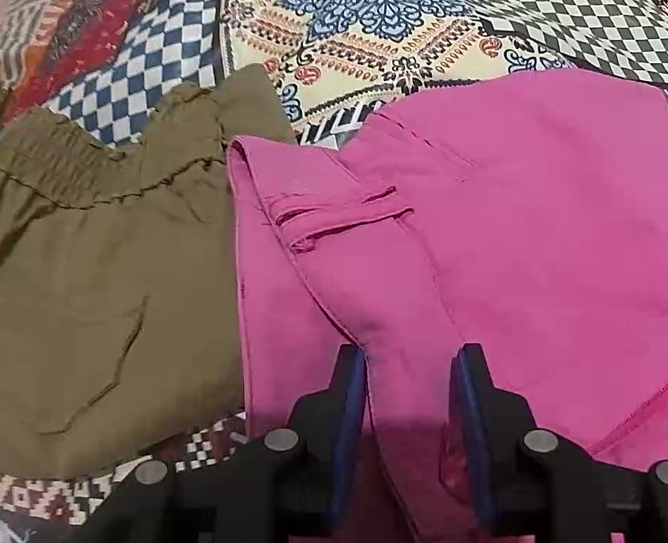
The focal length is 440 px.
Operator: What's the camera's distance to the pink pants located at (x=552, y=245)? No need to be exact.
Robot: 148 millimetres
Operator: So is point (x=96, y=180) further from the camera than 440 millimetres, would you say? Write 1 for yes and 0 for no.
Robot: 0
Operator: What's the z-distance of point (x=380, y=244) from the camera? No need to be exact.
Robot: 141 millimetres
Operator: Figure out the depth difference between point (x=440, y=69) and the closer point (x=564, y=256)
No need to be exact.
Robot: 69 millimetres
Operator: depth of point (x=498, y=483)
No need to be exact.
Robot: 65 millimetres
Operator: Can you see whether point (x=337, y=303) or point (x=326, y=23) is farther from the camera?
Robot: Point (x=326, y=23)
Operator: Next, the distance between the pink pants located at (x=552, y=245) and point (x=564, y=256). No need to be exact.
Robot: 6 millimetres
